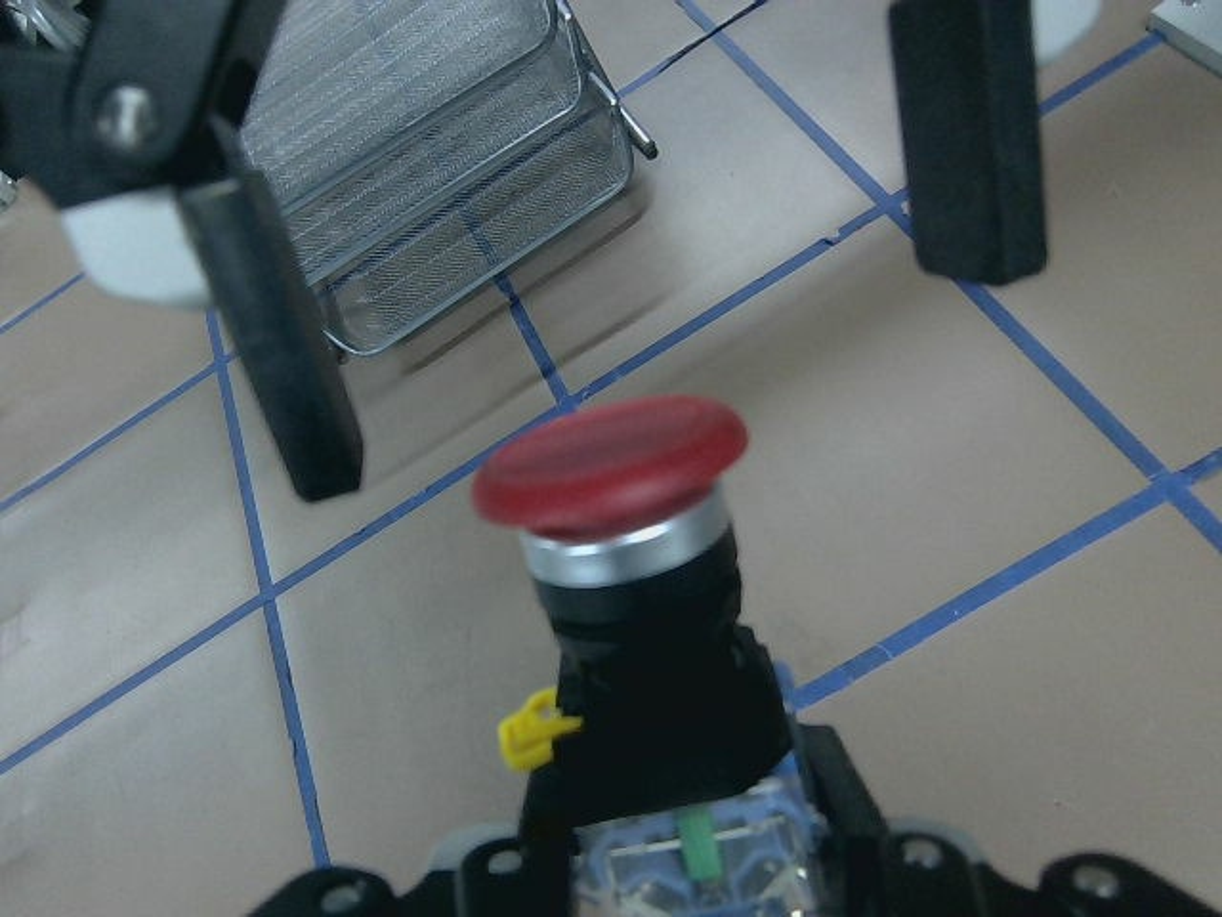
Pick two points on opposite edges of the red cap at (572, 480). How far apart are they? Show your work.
Actual size ≈ 3.7 cm
Endpoints: (478, 508), (746, 431)
Apparent size = √((746 - 478)² + (508 - 431)²) = 279 px
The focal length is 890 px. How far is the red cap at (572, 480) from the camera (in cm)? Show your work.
Distance from the camera = focal length × actual size / apparent size = 890 × 3.7 / 279 = 11.8 cm
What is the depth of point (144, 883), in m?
0.531
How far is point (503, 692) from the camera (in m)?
0.501
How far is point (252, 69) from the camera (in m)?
0.100
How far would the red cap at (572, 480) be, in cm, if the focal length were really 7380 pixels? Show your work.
Distance from the camera = focal length × actual size / apparent size = 7380 × 3.7 / 279 = 97.9 cm
